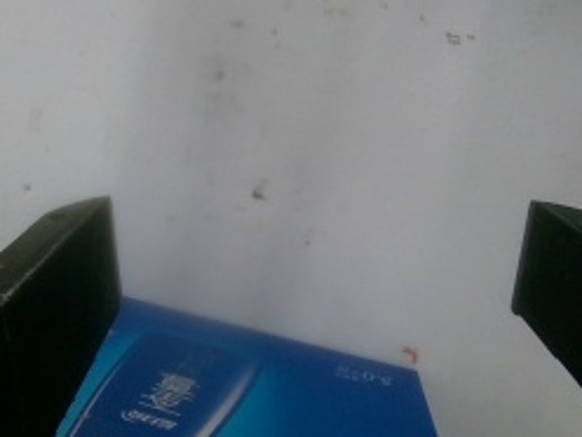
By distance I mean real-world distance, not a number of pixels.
Query: how far away is the spot at x=444, y=435 from the spot at x=261, y=370
Result: 13 cm.
Query: Which is the closer of the two, the spot at x=261, y=370 or the spot at x=71, y=200?
Result: The spot at x=261, y=370.
Query: Looking at this photo, what's the depth of the spot at x=343, y=431?
Result: 22 cm.
Query: does the spot at x=170, y=332 exceed 50 cm in distance from the camera
Reply YES or NO.
Result: NO.
Query: Between the spot at x=444, y=435 and the spot at x=170, y=355, which is further from where the shot was taken?
Result: The spot at x=444, y=435.
Query: Please tell me the depth of the spot at x=179, y=252 as seen from the camera.
Result: 32 cm.
